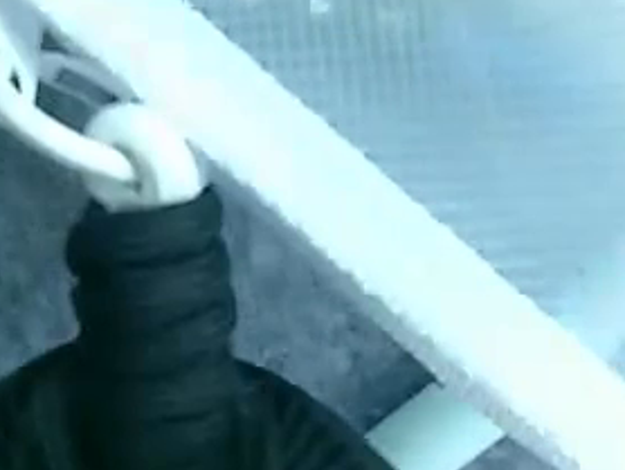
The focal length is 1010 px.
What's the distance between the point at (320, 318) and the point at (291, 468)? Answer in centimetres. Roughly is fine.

I'd say 5 centimetres.

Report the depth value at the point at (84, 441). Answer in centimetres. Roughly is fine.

Around 11 centimetres.

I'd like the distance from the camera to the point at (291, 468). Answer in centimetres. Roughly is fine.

It's 11 centimetres away.

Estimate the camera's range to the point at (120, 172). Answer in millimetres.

The camera is 110 millimetres from the point at (120, 172).

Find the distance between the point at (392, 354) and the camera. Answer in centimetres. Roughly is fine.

16 centimetres, roughly.

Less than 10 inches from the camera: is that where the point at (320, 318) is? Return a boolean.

true

